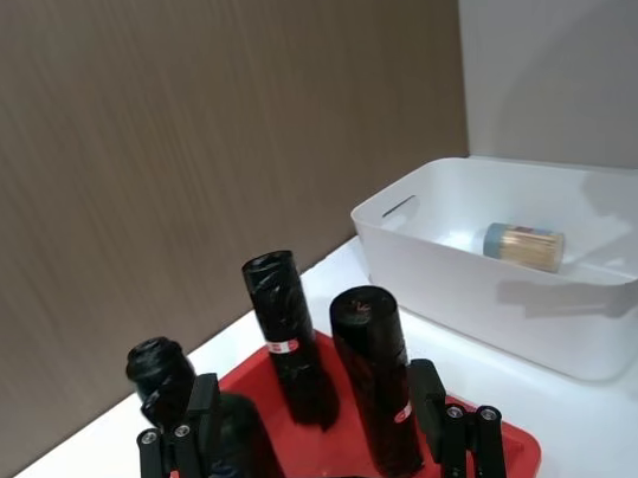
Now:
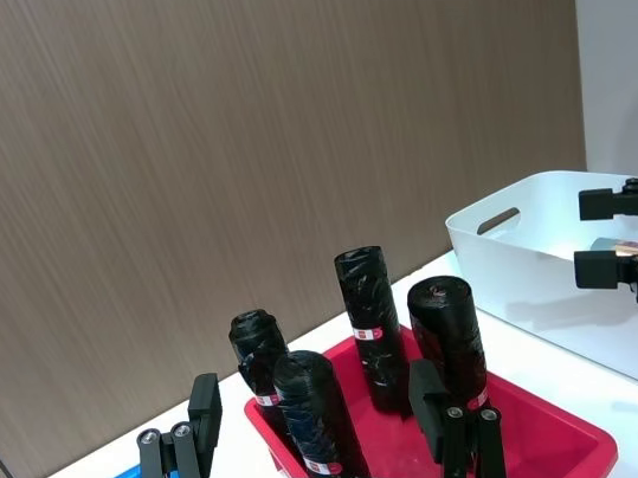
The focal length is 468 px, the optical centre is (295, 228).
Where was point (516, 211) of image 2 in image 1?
[414, 197]
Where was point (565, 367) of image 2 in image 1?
[472, 356]
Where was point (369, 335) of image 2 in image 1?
[285, 347]
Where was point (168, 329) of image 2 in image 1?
[48, 357]
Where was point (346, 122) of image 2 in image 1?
[242, 110]
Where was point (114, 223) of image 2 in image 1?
out of view
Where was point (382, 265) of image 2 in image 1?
[295, 273]
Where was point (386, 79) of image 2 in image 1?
[283, 63]
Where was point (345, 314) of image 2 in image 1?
[250, 314]
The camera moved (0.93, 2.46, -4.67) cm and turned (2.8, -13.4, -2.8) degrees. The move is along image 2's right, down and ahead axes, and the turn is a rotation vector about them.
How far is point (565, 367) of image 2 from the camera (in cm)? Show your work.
In image 1: (472, 356)
Lens distortion: small
With the camera's turn undone = (472, 356) rotated by (-2.8, 13.4, 2.8) degrees = (608, 412)
Parallax in y = 412 - 367 = 45 px
Pixels from centre = 412 - 228 = 184 px
Depth = (focal length * move down - pixels from centre * move ahead) / parallax = (468 * 2.46 - 184 * (-4.67)) / 45 = (1151.28 - (-859.28)) / 45 = 2010.56 / 45 = 44.7 cm
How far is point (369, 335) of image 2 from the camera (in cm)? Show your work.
In image 1: (285, 347)
Lens distortion: small
With the camera's turn undone = (285, 347) rotated by (-2.8, 13.4, 2.8) degrees = (390, 377)
Parallax in y = 377 - 335 = 42 px
Pixels from centre = 377 - 228 = 149 px
Depth = (focal length * move down - pixels from centre * move ahead) / parallax = (468 * 2.46 - 149 * (-4.67)) / 42 = (1151.28 - (-695.83)) / 42 = 1847.11 / 42 = 44.0 cm
